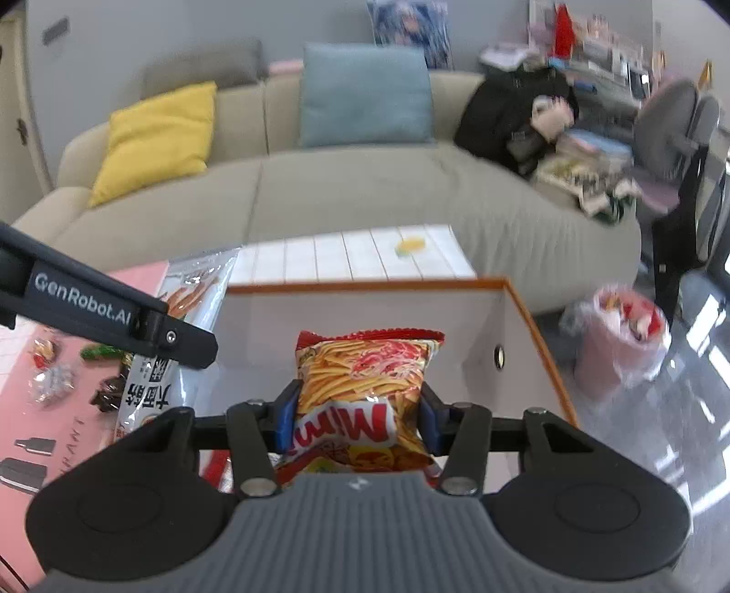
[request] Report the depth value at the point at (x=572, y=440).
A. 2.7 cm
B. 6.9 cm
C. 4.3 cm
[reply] B. 6.9 cm
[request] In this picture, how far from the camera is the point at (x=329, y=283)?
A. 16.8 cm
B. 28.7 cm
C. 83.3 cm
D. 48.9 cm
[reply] B. 28.7 cm
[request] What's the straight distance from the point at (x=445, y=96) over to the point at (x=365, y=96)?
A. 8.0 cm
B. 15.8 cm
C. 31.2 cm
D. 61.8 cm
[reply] C. 31.2 cm
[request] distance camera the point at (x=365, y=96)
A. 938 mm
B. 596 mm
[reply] A. 938 mm
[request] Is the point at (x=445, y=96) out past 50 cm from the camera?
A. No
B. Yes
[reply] B. Yes
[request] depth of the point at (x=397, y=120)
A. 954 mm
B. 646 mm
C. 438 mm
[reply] A. 954 mm
